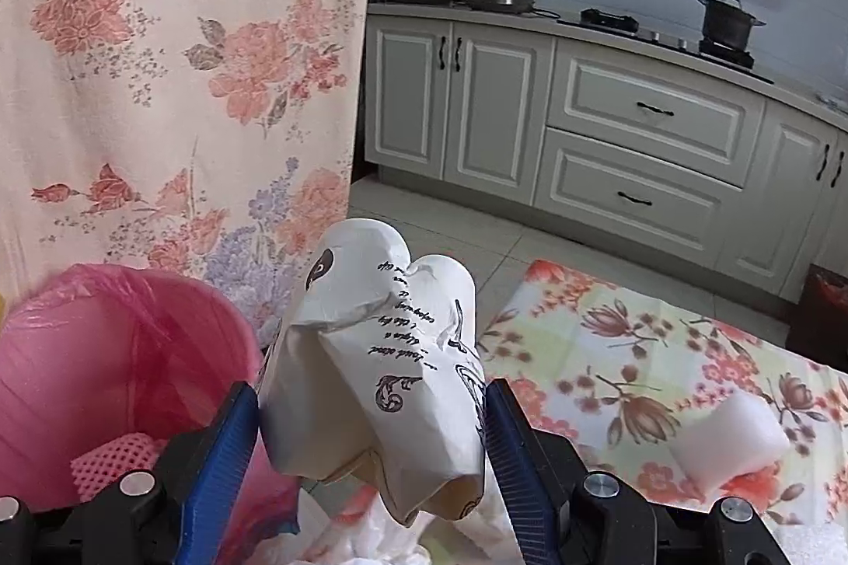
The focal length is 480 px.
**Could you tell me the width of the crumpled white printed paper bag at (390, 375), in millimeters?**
48

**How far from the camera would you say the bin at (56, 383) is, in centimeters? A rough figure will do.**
34

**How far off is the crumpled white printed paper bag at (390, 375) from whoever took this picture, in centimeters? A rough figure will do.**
10

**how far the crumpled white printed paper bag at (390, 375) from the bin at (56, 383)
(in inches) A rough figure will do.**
15

